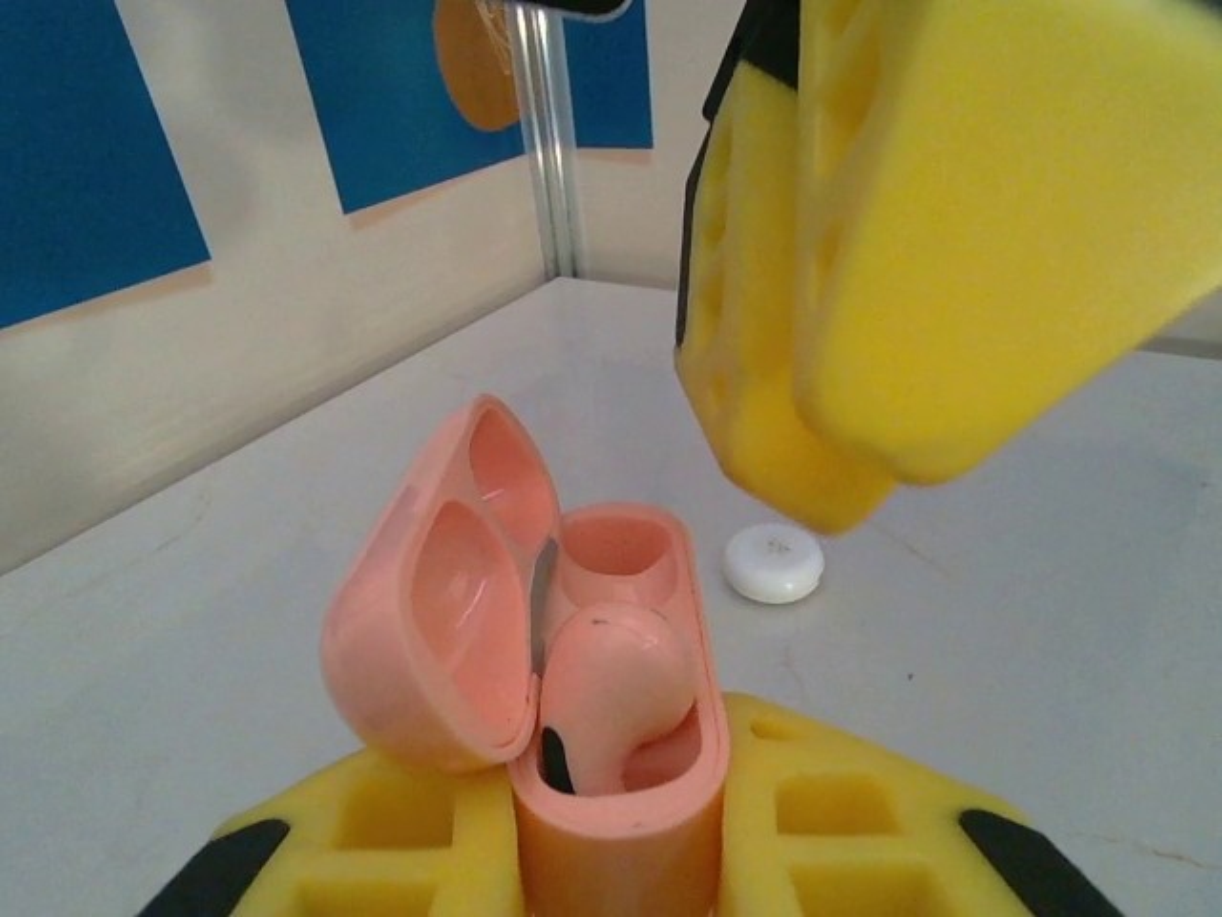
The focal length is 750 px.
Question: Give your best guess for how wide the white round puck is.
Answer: 2.0 inches.

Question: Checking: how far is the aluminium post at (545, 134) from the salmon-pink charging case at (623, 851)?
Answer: 33.0 inches.

